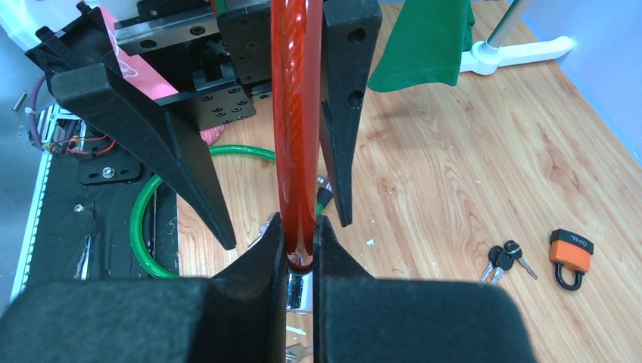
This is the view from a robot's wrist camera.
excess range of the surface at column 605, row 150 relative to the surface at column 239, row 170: 0.098 m.
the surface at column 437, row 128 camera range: 0.508 m.
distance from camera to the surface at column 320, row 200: 0.402 m.
